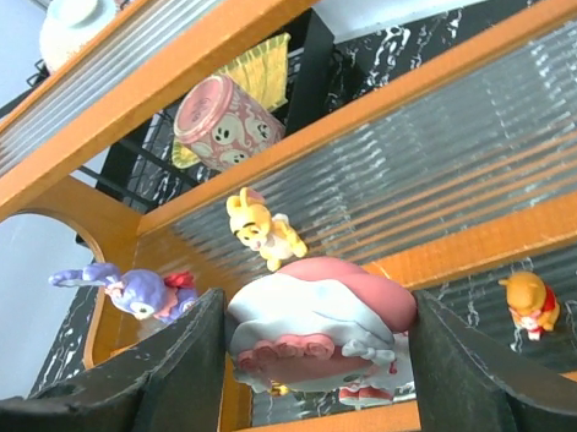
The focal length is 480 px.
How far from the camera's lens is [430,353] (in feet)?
0.356

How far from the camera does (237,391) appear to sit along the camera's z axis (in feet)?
1.495

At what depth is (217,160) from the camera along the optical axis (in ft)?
1.696

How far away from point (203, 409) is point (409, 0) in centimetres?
59.1

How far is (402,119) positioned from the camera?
0.294 meters

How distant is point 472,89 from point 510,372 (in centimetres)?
22.7

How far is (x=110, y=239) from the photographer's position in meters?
0.410

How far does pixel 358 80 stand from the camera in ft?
1.945

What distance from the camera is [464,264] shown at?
0.216m

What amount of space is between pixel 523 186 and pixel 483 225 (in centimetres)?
3.5

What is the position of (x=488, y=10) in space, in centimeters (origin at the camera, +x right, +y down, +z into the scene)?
(21.3, -22.0, 50.4)

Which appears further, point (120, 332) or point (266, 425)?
point (266, 425)

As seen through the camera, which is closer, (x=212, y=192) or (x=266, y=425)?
(x=212, y=192)

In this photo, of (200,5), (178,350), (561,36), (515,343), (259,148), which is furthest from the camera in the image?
(259,148)

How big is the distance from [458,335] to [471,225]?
0.482ft

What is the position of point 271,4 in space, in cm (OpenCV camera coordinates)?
(-0.5, -6.8, 15.7)

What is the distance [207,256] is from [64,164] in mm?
153

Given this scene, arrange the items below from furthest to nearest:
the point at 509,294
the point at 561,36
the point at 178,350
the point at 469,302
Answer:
the point at 469,302
the point at 509,294
the point at 561,36
the point at 178,350

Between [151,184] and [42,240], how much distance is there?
199 mm

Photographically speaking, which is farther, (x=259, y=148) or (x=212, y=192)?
(x=259, y=148)

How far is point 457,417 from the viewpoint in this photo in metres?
0.086

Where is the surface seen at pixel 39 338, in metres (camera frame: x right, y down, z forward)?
(-0.407, 0.202, 0.807)

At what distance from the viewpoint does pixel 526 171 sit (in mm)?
232
